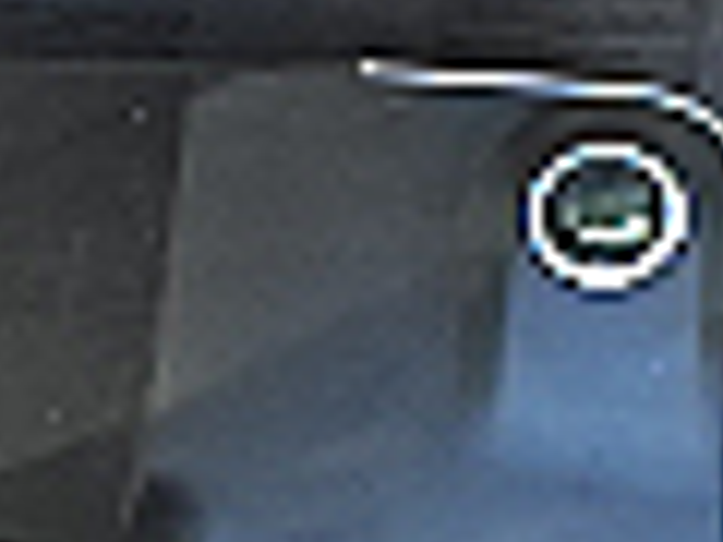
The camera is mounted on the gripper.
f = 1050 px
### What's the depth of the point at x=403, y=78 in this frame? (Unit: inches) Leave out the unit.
18.5

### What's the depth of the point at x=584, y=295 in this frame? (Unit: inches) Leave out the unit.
17.7

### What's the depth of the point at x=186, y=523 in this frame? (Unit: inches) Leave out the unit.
18.0

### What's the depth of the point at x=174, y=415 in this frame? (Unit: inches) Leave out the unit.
18.3

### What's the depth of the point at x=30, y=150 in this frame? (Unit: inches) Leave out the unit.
21.1

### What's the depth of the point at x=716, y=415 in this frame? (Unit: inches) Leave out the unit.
17.3

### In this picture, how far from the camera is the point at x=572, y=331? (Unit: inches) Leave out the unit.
17.7

